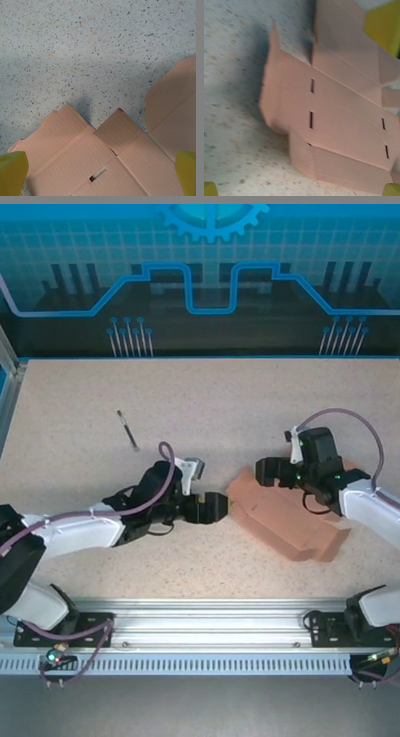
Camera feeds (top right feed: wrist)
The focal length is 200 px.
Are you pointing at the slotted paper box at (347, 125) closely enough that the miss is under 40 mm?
Nope
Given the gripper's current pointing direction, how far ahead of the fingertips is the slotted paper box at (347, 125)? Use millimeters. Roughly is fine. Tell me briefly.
Estimated 157 mm.
